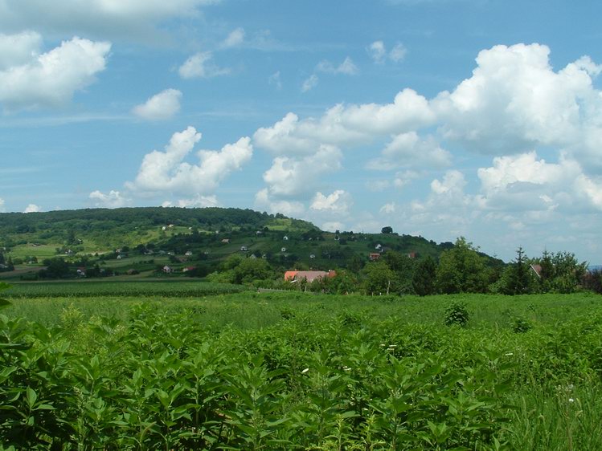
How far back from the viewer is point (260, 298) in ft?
167

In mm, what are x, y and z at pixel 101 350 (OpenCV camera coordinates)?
(-2390, 1500, 6790)

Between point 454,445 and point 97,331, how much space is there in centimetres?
301

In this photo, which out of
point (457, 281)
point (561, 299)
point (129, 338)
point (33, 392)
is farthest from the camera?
point (457, 281)

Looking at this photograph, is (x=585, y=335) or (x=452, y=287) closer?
(x=585, y=335)

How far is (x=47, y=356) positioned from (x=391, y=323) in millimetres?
7885

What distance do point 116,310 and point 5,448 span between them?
76.5 feet

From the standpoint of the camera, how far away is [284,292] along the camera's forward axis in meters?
56.0

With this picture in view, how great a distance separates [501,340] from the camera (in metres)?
8.65

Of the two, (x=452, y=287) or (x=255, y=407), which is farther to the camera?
(x=452, y=287)

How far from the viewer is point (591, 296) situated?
42796 mm

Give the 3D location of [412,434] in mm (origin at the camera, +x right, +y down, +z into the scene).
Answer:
(723, 1356, 3665)

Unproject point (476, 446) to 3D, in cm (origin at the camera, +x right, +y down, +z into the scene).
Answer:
(118, 149, 380)

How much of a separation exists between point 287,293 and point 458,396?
50793 mm

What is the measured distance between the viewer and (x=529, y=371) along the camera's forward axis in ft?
24.1

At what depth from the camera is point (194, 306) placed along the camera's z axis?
32.7 meters

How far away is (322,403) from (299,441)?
0.39 meters

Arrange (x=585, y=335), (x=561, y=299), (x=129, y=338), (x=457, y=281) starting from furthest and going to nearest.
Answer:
(x=457, y=281) > (x=561, y=299) > (x=585, y=335) > (x=129, y=338)

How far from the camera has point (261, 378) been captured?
3564 mm

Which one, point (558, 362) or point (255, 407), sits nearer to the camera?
point (255, 407)

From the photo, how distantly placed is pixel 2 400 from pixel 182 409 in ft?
3.27

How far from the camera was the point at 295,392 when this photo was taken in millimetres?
6687

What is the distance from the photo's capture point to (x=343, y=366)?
5.22 meters
